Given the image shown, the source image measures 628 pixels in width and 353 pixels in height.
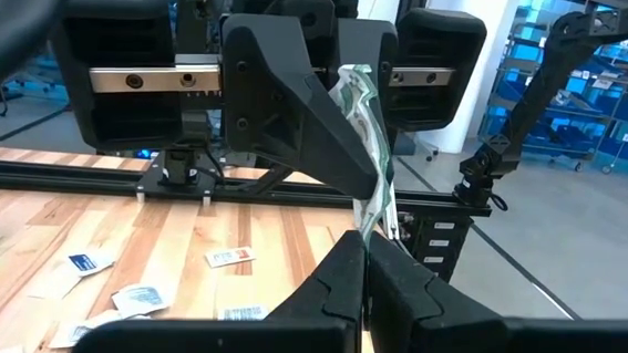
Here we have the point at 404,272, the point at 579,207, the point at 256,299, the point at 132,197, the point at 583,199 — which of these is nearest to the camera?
the point at 404,272

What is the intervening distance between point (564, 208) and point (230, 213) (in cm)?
364.3

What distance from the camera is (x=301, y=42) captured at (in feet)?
0.455

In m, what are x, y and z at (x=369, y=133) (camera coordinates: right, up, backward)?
(0.018, 0.014, -0.119)

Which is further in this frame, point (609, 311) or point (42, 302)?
point (609, 311)

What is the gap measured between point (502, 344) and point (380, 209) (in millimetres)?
73

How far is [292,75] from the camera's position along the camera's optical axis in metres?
0.132

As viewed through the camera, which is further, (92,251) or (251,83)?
(92,251)

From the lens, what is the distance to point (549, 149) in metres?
4.374

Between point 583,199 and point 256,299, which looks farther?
point 583,199

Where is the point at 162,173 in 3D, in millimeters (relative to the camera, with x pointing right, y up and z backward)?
(-272, 6, -657)

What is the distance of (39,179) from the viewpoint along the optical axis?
0.595 m

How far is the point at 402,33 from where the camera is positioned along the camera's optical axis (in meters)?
0.179

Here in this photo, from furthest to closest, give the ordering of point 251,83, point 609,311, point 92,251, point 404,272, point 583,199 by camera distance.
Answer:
point 583,199 > point 609,311 > point 92,251 > point 251,83 > point 404,272

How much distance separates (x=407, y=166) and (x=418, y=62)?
11.259ft

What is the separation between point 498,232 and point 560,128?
2.608 meters

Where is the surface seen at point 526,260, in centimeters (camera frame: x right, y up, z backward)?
(139.1, -55.0, -225.5)

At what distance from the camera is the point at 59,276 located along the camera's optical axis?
413 millimetres

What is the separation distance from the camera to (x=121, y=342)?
0.035 meters

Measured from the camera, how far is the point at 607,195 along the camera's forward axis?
379.6 cm

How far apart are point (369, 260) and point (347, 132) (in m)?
0.048

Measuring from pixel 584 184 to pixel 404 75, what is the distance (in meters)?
5.030

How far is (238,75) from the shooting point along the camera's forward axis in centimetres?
14.2
